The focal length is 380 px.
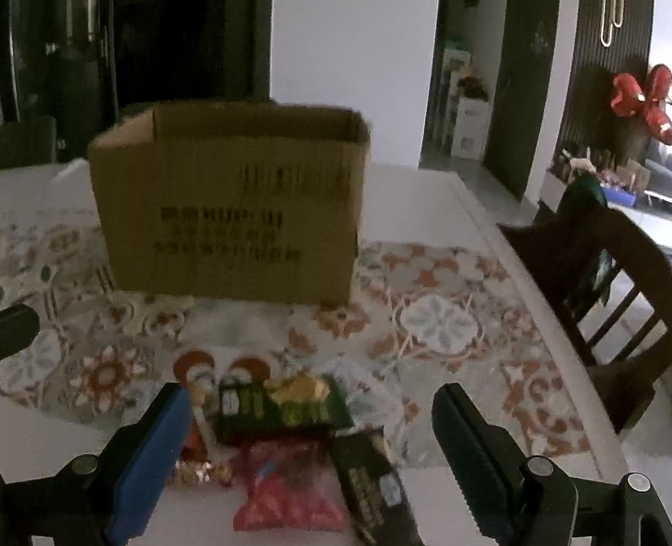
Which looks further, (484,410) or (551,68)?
(551,68)

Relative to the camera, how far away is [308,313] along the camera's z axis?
339mm

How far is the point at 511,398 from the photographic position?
0.887ft

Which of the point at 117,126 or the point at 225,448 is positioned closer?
the point at 225,448

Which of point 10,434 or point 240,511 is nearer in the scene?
point 240,511

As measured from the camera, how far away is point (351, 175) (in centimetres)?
27.2

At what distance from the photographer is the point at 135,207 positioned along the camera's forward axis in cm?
28.4

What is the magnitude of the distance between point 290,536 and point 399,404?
12.4 cm

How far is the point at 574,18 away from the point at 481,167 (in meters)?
1.754

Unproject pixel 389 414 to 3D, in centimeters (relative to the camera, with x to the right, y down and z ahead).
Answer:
(3.8, 9.9, 25.6)

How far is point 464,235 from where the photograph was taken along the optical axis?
48.7 centimetres

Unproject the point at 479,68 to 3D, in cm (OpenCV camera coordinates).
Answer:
(145.2, -203.2, 324.5)

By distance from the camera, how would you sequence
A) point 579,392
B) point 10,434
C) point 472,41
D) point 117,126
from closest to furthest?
1. point 10,434
2. point 579,392
3. point 117,126
4. point 472,41

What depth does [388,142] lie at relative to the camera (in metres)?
1.427

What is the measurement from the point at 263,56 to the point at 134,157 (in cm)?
119.6

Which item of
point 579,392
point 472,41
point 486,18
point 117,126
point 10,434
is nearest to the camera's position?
point 10,434

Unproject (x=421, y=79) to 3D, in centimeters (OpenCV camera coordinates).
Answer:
(32.7, -72.1, 128.1)

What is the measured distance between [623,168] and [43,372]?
9.400 ft

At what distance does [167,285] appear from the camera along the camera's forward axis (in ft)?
1.092

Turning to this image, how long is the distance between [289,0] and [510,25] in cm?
254.2

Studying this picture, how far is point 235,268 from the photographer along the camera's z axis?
320 millimetres

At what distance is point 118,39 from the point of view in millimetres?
1230

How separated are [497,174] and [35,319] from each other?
3430 millimetres
